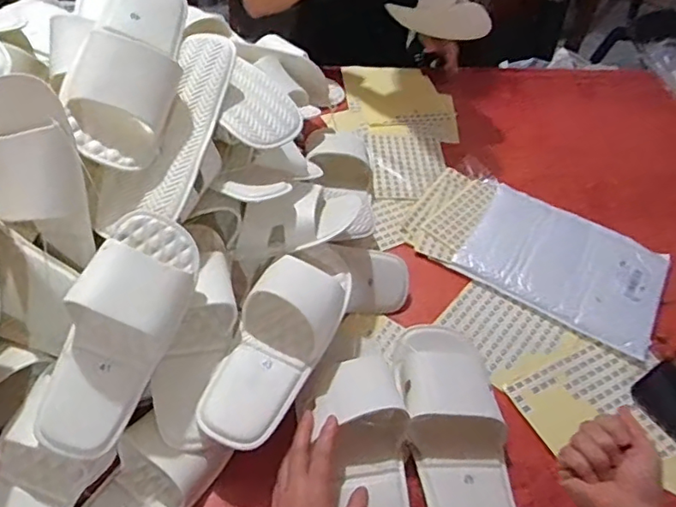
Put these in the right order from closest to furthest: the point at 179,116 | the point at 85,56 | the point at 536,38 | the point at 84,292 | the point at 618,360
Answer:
the point at 84,292 < the point at 85,56 < the point at 179,116 < the point at 618,360 < the point at 536,38

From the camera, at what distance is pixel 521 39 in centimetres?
138.0

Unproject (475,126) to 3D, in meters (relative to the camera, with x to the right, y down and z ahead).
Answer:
(0.256, -0.237, 1.025)

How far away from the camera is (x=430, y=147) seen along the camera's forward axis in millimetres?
984

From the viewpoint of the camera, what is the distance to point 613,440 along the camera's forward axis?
537 millimetres

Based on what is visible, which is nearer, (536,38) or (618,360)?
(618,360)

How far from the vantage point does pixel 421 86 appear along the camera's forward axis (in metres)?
1.095

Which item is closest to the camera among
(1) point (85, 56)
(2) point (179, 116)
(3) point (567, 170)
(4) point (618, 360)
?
(1) point (85, 56)

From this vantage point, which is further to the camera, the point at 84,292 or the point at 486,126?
the point at 486,126

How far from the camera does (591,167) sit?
100.3 cm

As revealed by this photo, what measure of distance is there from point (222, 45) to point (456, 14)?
508mm

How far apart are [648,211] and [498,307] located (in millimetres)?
379

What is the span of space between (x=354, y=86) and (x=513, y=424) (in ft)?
2.323

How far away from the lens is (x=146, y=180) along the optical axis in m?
0.587

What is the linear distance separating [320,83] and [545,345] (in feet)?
1.757

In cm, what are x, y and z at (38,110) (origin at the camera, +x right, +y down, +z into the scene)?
(-28.8, -13.8, 52.1)

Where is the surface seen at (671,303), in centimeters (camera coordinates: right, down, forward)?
(46.6, 7.0, 78.3)

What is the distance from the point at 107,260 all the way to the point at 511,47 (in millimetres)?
1230

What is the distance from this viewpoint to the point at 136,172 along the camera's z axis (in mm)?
580

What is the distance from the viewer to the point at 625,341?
737mm

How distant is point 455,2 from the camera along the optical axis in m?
0.933

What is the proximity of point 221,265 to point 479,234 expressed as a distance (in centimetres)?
40.7

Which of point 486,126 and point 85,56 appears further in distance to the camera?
point 486,126
